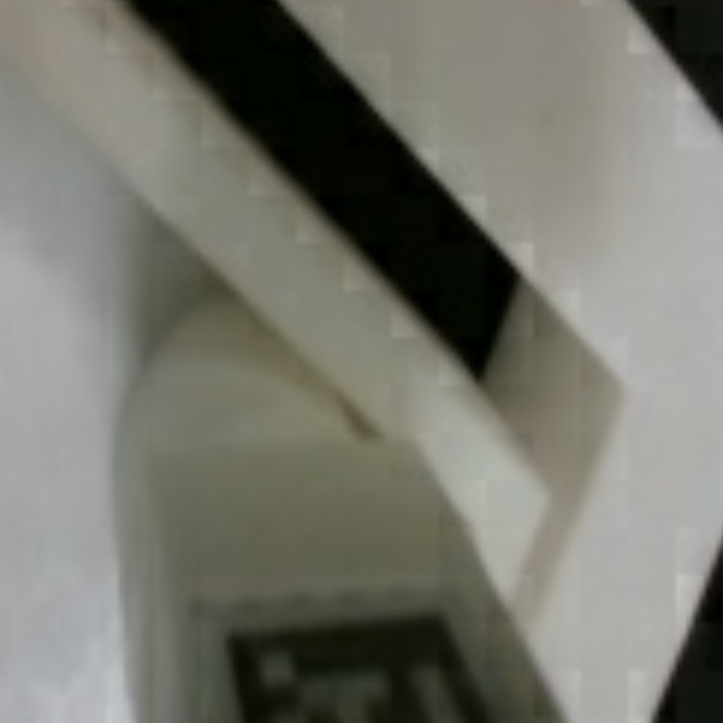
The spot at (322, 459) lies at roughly 9.1 cm from the camera.
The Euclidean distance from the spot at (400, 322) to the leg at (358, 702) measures 4.2 cm.
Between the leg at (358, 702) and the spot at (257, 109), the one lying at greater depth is the spot at (257, 109).
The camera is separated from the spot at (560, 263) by 10.8 cm.
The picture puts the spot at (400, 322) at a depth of 10.6 cm.
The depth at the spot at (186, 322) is 12.1 cm.
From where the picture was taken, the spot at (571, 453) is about 11.7 cm away.
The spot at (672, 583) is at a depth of 12.1 cm.
